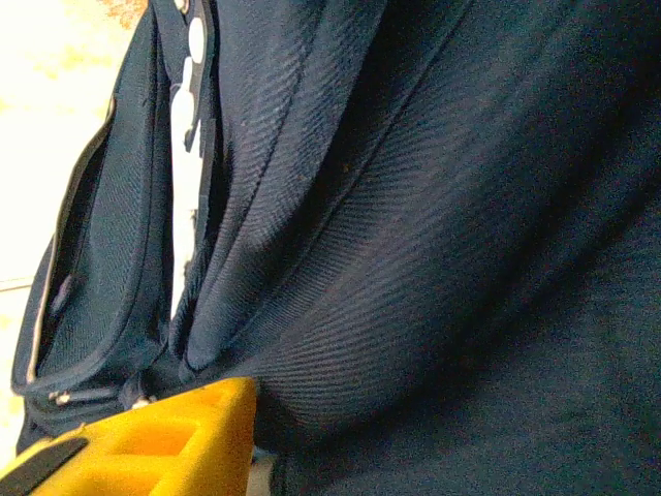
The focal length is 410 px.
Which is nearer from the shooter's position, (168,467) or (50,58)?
(168,467)

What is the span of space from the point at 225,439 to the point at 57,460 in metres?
0.024

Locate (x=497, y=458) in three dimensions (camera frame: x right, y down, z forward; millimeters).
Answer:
(24, 32, 59)

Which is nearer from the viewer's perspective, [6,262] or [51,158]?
[51,158]

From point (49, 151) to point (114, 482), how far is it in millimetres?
541

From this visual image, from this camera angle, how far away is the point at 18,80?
15.27 inches

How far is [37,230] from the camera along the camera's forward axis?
1.990 feet

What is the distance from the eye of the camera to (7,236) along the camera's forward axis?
23.22 inches

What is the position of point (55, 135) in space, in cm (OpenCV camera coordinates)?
(-32.3, -12.6, 46.2)

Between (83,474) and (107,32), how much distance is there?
0.438 m

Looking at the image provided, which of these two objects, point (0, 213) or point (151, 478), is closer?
point (151, 478)

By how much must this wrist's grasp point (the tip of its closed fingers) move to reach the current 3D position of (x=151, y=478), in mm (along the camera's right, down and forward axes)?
(-27, -2, -36)

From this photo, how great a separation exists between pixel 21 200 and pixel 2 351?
309 millimetres

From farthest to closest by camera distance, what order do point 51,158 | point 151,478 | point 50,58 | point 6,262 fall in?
point 6,262, point 51,158, point 50,58, point 151,478

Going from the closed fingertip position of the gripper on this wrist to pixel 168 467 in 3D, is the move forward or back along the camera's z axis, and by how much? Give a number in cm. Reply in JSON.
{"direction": "back", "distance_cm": 3.6}

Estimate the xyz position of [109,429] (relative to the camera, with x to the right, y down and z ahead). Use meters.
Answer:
(-0.038, 0.031, 0.067)

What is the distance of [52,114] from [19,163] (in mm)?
94

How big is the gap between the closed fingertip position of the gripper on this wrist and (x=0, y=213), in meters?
0.642

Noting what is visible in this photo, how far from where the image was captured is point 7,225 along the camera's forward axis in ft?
1.873

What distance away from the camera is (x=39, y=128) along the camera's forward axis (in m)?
0.445

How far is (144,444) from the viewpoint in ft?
0.225

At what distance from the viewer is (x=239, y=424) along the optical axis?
7.8 centimetres

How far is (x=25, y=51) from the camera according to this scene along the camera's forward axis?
367 millimetres

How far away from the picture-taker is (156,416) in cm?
7.1

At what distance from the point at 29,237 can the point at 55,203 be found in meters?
0.098

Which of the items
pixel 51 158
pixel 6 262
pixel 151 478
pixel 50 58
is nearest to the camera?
pixel 151 478
